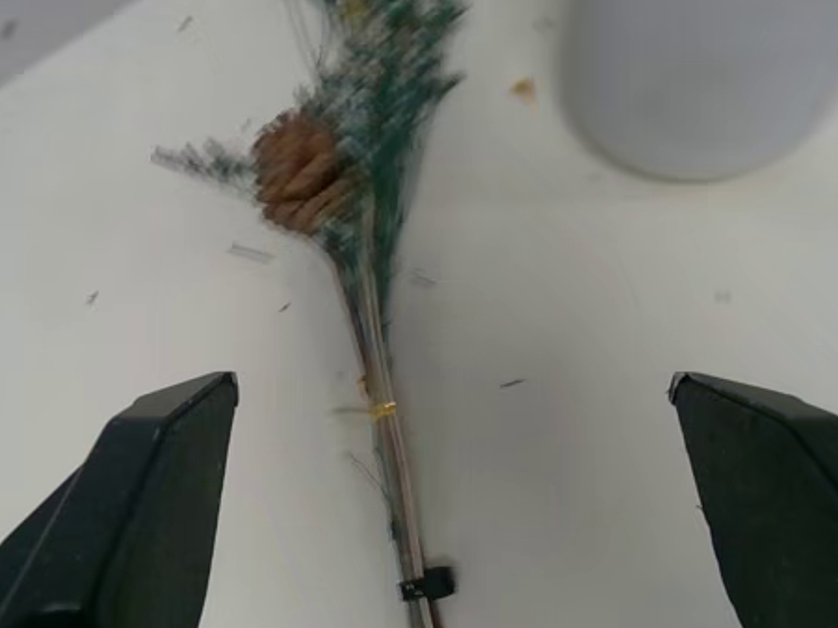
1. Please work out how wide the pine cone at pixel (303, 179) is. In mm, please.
26 mm
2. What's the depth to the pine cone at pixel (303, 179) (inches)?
8.5 in
